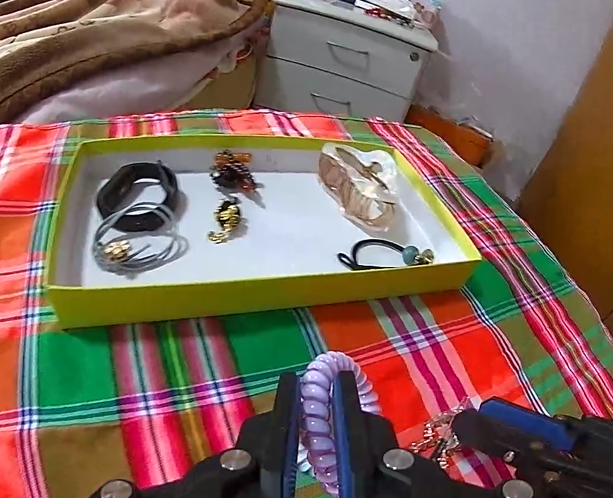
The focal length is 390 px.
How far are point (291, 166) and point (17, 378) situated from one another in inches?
10.41

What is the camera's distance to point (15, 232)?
214 millimetres

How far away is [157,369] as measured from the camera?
0.180 meters

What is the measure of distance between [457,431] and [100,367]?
0.595 ft

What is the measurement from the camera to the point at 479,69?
3.850 ft

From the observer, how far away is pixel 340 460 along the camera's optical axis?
0.080 m

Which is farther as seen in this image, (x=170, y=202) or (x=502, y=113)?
(x=502, y=113)

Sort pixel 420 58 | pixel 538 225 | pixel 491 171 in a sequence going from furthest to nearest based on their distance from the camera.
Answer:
pixel 491 171
pixel 538 225
pixel 420 58

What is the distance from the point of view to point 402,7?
89.4 centimetres

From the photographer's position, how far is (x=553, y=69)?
1.087m

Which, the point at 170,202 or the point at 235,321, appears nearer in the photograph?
the point at 235,321

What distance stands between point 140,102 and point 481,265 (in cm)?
53.1

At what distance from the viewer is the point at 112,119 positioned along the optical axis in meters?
0.340

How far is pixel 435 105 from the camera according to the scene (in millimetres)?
1109

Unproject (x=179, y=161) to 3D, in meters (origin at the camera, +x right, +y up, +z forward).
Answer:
(-0.100, 0.071, 0.294)

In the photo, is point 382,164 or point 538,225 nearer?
point 382,164

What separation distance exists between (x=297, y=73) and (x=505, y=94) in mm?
802

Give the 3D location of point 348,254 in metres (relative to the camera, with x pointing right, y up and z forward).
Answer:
(0.029, -0.004, 0.274)

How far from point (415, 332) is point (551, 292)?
180 mm

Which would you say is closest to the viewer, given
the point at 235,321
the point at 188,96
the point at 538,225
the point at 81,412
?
the point at 81,412

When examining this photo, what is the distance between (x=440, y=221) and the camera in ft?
0.992

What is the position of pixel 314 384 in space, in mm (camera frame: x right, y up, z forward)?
(2, -42, 116)

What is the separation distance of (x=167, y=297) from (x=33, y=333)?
83mm
